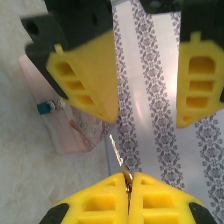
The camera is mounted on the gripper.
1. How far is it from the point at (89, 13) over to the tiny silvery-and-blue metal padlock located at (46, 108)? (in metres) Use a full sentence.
As the crow flies, the point at (89, 13) to the tiny silvery-and-blue metal padlock located at (46, 108) is 0.328m.
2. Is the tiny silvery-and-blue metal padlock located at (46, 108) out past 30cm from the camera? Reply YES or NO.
YES.
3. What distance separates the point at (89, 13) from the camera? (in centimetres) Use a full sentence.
The estimated depth of the point at (89, 13) from the camera is 9.5cm.
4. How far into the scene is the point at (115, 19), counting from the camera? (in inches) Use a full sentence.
The point at (115, 19) has a depth from the camera of 29.2in.
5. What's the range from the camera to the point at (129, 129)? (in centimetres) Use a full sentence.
The distance from the camera to the point at (129, 129) is 66.3cm.
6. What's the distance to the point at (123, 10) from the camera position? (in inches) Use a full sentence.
From the viewpoint of this photo, the point at (123, 10) is 28.7in away.
